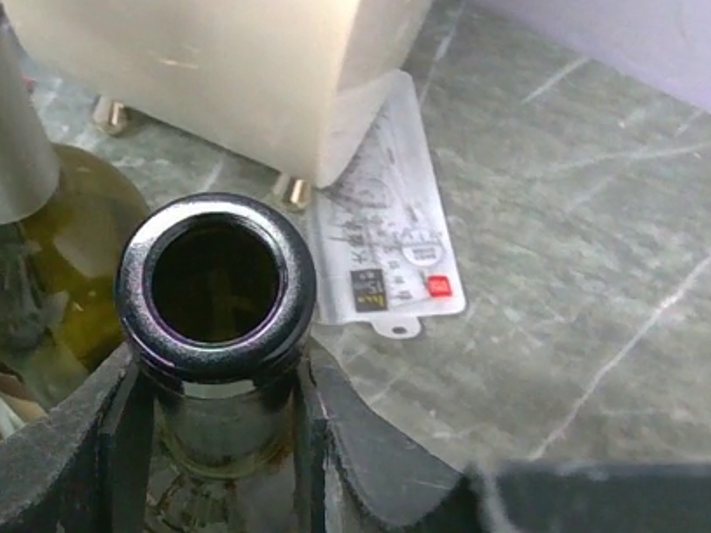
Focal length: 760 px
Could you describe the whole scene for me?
A dark gripper is around the neck of an open bottle, seen from above, with another rounded, yellowish-green bottle to its left. Behind them, a cream-coloured object on small metallic feet stands on a grey-green surface with pale veins. A flat, translucent white packet with printed writing lies partly beneath it.
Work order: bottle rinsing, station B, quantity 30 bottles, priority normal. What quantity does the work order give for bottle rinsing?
30 bottles
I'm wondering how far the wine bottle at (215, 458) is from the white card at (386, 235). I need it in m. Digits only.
0.306
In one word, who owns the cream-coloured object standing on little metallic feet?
Unknown
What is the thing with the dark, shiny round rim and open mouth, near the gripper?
An open glass bottle
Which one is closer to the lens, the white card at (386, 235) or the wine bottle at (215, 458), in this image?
wine bottle
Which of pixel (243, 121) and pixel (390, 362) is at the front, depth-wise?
pixel (243, 121)
